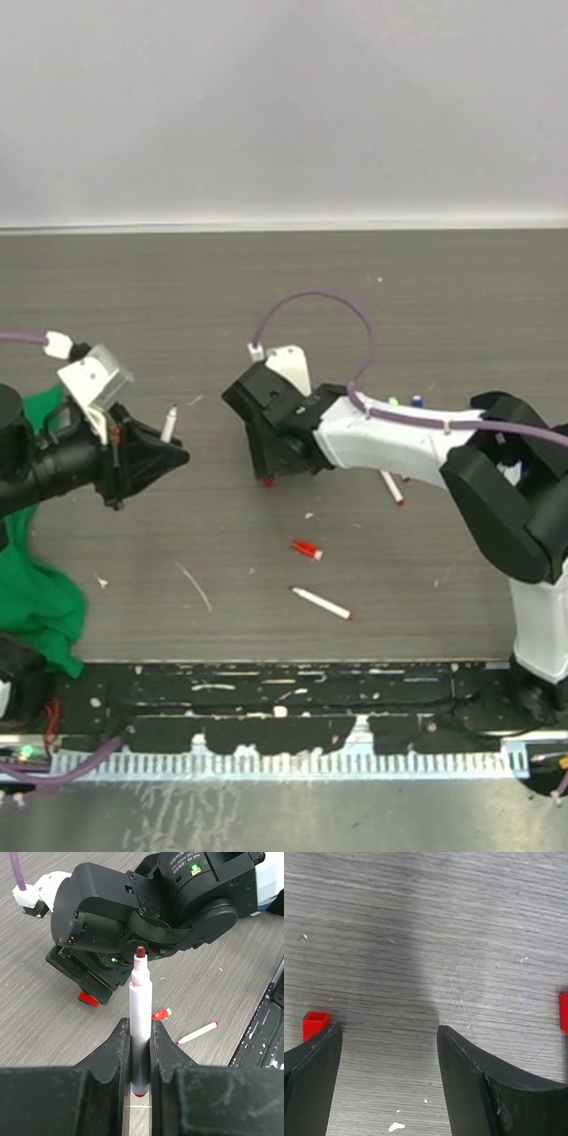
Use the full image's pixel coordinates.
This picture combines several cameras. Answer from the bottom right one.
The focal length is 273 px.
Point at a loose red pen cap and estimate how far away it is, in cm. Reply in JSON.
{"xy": [315, 1024], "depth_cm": 14.2}
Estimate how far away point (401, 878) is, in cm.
13.2
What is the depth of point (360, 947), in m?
0.14
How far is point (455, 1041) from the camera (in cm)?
11.3
